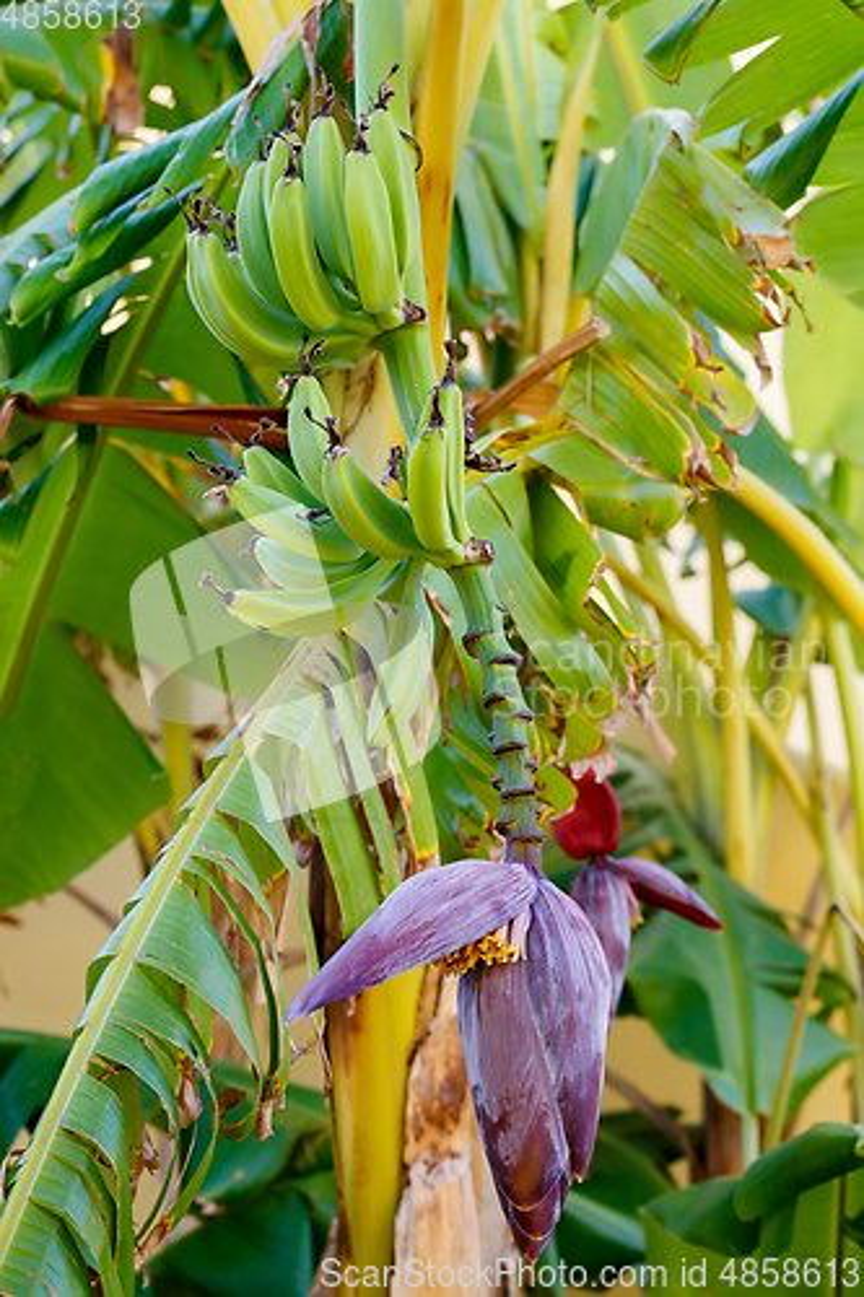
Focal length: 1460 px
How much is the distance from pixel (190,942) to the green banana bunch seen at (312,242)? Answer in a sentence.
It's about 57.4 centimetres.
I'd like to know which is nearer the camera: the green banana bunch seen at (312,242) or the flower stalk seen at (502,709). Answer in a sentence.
That would be the flower stalk.
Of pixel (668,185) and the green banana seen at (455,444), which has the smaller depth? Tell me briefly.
Looks like the green banana seen at (455,444).
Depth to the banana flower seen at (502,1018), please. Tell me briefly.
94.5 centimetres from the camera.
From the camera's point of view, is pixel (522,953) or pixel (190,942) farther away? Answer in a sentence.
Pixel (190,942) is farther.
